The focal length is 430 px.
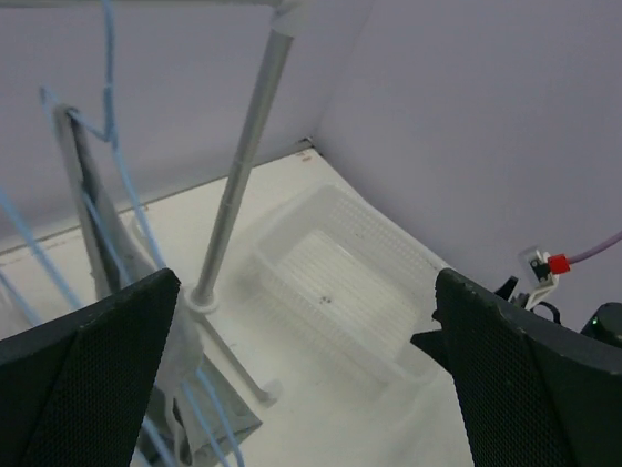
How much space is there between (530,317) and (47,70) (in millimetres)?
601

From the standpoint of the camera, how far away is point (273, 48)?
35.8 centimetres

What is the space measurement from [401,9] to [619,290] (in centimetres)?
66.9

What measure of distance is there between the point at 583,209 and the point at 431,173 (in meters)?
0.297

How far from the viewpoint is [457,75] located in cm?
81.4

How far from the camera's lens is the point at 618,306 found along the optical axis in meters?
0.431

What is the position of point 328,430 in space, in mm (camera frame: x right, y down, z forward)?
(26, 290, 638)

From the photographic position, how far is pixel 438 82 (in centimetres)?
84.4

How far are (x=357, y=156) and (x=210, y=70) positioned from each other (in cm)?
44.8

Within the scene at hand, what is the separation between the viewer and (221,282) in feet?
2.397

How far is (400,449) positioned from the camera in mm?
657

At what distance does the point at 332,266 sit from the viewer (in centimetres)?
83.2

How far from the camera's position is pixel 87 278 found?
65.2 centimetres

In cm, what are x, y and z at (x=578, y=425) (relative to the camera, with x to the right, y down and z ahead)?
(4.3, 3.1, 6.7)

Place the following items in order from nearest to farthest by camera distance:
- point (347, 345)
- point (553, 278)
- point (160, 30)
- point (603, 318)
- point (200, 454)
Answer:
point (603, 318) < point (553, 278) < point (200, 454) < point (160, 30) < point (347, 345)

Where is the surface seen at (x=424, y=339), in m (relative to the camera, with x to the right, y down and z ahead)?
(0.136, 0.128, 0.517)

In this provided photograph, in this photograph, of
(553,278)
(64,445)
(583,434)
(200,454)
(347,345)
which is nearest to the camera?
(583,434)

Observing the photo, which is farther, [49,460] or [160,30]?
[160,30]

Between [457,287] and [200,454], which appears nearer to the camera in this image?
[457,287]

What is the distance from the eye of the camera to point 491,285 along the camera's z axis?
3.019 feet

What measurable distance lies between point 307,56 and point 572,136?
0.508 meters

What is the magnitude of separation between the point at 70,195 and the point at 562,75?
2.718 ft

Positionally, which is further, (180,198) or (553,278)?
(180,198)
